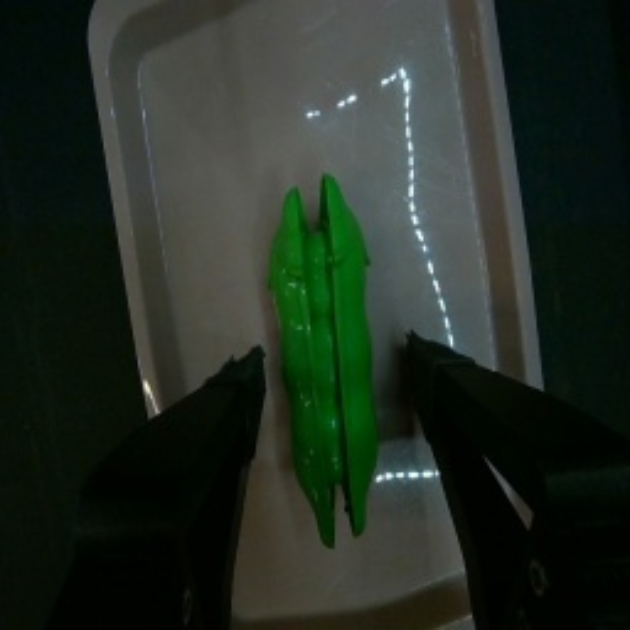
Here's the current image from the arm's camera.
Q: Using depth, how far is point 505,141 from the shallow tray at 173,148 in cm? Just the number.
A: 12.7
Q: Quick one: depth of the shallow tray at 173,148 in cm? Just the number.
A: 15.1
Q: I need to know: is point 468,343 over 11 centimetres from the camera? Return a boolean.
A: True
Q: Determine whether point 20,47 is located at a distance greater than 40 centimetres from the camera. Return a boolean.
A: False
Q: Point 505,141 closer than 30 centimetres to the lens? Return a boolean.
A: True
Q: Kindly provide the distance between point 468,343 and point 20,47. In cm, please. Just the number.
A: 19.8
